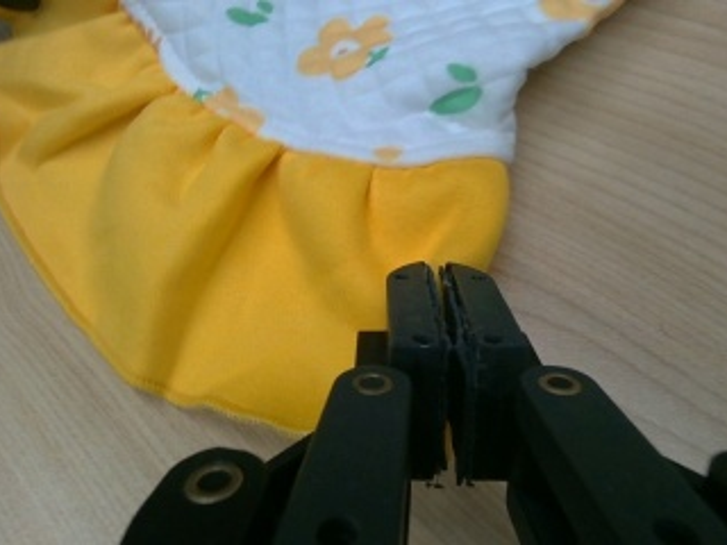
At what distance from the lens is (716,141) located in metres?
0.128

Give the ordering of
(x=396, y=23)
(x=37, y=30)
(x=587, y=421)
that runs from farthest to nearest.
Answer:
(x=37, y=30) > (x=396, y=23) > (x=587, y=421)

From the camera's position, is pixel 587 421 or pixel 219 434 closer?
pixel 587 421

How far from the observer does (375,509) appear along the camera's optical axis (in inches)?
1.97

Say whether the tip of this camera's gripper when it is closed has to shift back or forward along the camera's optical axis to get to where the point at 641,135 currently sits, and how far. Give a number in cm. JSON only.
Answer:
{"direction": "forward", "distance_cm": 2.2}

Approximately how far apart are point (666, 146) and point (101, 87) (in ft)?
0.592

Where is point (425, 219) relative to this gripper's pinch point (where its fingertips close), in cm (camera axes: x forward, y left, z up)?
(0.3, 0.1, 1.9)

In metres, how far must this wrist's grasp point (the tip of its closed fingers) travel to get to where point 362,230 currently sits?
0.023

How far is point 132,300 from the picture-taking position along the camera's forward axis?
0.399 ft

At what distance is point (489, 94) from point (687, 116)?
0.058 metres

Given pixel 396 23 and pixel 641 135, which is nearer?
pixel 641 135

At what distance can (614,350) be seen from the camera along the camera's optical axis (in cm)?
11.1

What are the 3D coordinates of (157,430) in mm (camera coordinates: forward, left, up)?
(122, 49, -38)

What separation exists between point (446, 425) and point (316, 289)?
47mm

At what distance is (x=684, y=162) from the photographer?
0.127 metres

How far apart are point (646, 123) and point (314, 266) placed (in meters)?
0.102

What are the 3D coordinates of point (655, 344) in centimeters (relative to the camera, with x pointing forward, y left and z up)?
(10.9, -6.7, -1.6)

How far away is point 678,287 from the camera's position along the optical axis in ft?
0.373

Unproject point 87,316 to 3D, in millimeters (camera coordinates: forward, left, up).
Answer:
(135, 73, -12)

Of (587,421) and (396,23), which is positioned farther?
(396,23)

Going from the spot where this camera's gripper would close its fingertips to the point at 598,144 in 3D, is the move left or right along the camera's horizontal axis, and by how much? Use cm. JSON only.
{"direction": "right", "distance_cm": 5.1}

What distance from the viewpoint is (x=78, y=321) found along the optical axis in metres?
0.137

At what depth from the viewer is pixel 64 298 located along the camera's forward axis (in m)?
0.141

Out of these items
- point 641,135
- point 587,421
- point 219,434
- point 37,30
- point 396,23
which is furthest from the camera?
point 37,30

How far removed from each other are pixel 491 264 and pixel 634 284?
3.7cm

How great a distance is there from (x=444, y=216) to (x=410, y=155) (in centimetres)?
2.1

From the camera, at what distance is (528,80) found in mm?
150
